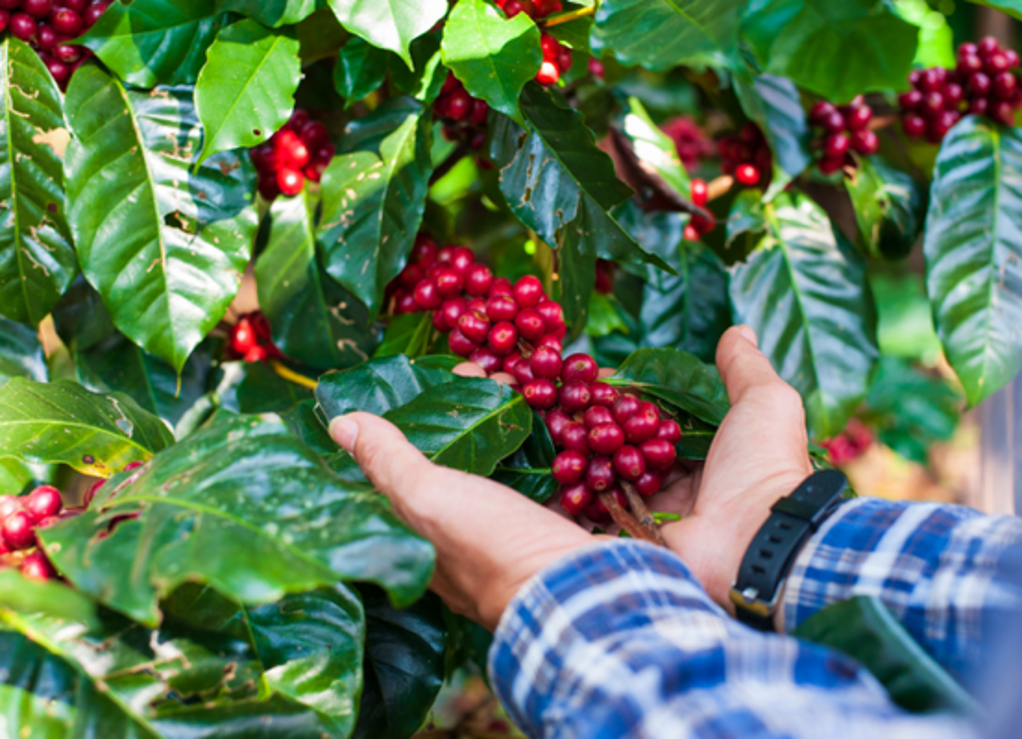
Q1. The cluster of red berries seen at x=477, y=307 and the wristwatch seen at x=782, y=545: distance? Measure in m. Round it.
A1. Roughly 0.18 meters.

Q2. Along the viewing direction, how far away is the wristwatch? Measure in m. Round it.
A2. 0.34 meters.

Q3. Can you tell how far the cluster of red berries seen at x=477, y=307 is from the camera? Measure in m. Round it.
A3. Somewhere near 0.43 meters.

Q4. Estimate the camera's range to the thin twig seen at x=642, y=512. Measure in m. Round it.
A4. The thin twig seen at x=642, y=512 sits about 0.38 meters away.

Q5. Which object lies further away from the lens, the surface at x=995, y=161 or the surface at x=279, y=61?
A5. Probably the surface at x=995, y=161.

